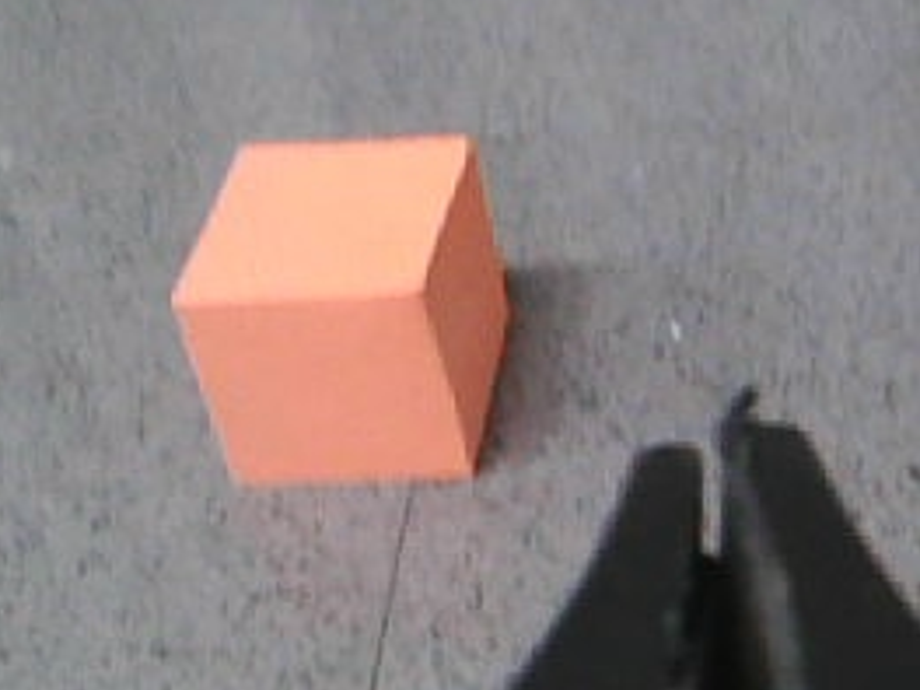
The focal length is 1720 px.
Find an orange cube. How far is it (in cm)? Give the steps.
Position in the image: (341, 292)
Edges: (332, 145), (347, 477)
Span in the image = √((347 - 332)² + (477 - 145)²) = 332 px
True span ≈ 8.3 cm
Depth = focal length · true span / span in the image = 1720 · 8.3 / 332 = 43.0 cm
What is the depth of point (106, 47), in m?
0.617
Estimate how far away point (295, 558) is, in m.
0.414
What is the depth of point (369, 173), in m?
0.436
